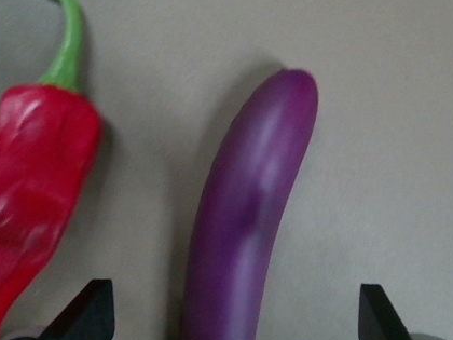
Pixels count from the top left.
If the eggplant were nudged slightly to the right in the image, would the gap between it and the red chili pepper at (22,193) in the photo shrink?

no

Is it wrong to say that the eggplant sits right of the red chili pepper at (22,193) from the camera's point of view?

no

